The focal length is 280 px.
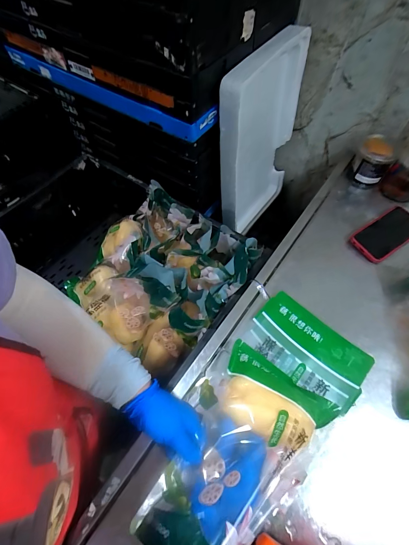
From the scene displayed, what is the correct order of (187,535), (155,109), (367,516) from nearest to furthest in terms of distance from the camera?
1. (187,535)
2. (367,516)
3. (155,109)

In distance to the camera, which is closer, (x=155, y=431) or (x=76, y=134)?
(x=155, y=431)

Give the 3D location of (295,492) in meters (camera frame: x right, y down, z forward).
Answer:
(0.129, 0.314, 0.396)

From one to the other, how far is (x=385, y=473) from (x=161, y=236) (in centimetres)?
63.3

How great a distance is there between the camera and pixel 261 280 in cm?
55.7

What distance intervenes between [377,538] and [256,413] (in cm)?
23.1

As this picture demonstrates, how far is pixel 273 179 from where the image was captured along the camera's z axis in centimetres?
97.3

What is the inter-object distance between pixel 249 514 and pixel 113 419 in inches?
15.37

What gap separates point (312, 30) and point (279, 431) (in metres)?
0.850

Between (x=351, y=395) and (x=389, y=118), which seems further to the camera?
(x=389, y=118)

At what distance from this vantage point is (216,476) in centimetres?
34.2

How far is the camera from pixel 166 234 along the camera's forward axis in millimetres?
731

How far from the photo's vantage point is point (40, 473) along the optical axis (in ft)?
0.658

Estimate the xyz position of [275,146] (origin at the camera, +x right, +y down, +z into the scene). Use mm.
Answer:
(219, -389, 857)

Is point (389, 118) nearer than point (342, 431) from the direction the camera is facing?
No

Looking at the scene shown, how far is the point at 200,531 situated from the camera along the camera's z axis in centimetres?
29.2

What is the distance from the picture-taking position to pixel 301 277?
57.9cm

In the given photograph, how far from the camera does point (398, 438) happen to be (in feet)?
1.446

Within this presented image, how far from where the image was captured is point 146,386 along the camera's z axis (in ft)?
1.184

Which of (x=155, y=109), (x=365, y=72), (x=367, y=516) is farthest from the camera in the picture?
(x=365, y=72)

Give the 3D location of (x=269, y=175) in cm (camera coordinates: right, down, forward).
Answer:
(22.4, -33.4, 95.7)

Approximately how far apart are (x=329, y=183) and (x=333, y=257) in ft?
0.713

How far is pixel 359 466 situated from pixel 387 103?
30.33 inches
